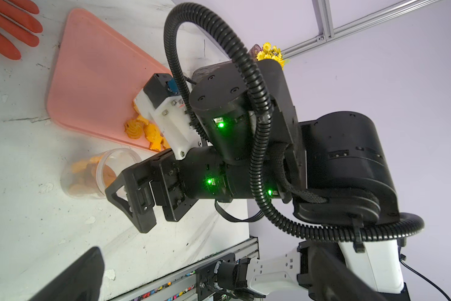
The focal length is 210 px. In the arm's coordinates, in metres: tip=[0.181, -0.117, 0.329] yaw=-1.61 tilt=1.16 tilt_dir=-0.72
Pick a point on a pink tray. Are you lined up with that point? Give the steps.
Pink tray: at (103, 71)
Spot straight below the gripper: (9, 231)
Gap right in the image ~ 0.076 m
Gap up in the image ~ 0.270 m
Image right, in the arm's axes = (cos(yaw), sin(yaw)) = (cos(-1.61), sin(-1.61)) = (-0.039, -0.999)
Image up, in the arm's axes = (-sin(yaw), cos(yaw)) = (0.999, -0.039)
Move = gap right * image right + gap up * image up = 0.076 * (-0.039, -0.999) + 0.270 * (0.999, -0.039) = (0.267, -0.086) m
Goal = tip + move = (0.181, -0.117) + (0.267, -0.086) = (0.448, -0.203) m
Length of the move = sqrt(0.267**2 + (-0.086)**2) = 0.281 m
Lined up (within 0.02 m)? 0.281 >= 0.02, so no
